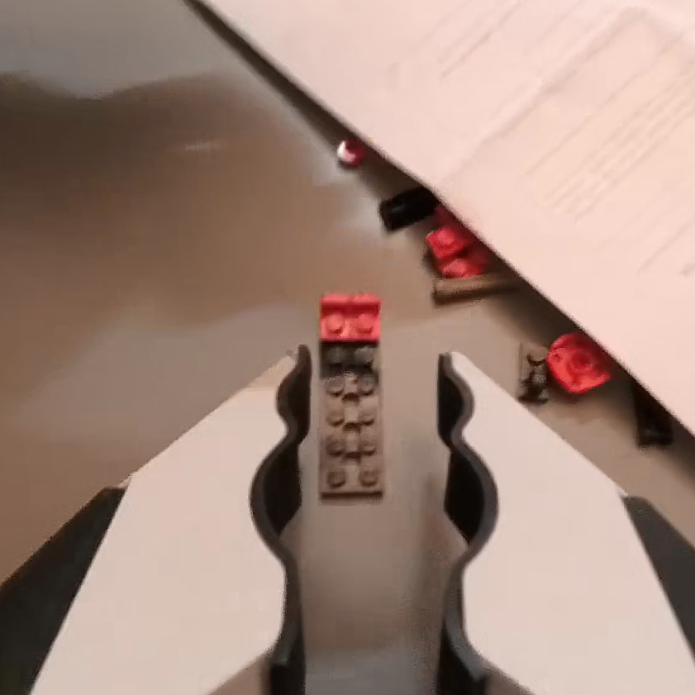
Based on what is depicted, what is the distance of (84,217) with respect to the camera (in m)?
0.20

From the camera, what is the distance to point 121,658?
0.07 metres

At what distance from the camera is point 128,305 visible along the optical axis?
187mm

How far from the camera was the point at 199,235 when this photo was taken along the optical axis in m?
0.20

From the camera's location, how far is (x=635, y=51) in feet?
0.64

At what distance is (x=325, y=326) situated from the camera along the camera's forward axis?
0.18m

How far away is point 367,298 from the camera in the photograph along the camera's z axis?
0.18 meters
